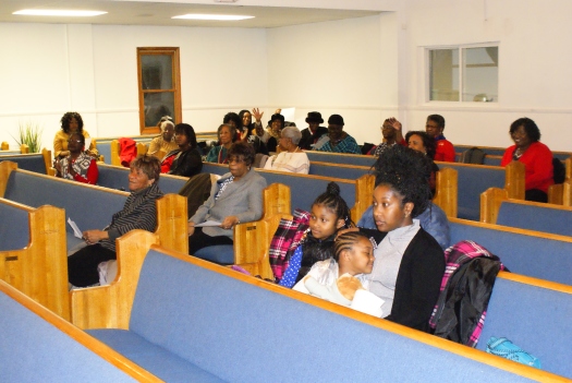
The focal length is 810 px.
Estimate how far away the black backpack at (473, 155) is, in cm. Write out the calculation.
Opposite edges: (462, 154), (485, 154)
Actual size: about 23.1 cm
Size in the image = 485 - 462 = 23 px
Depth = focal length * actual size / size in the image = 810 * 23.1 / 23 = 813.5 cm
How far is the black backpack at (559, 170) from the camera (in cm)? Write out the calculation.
Opposite edges: (557, 157), (558, 184)
Actual size: about 23.1 cm
Size in the image = sqrt((558 - 557)^2 + (184 - 157)^2) = 27 px
Depth = focal length * actual size / size in the image = 810 * 23.1 / 27 = 693.0 cm
